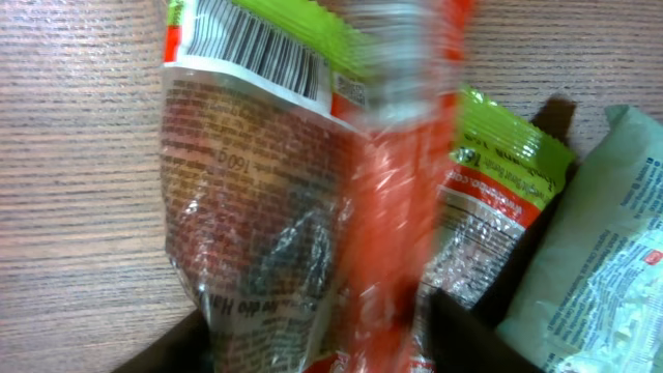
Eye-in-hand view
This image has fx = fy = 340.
Q1. How far the fingers are from the green packet located at <581, 325>? Reply in plain English.
A1. The gap is 9.1 cm.

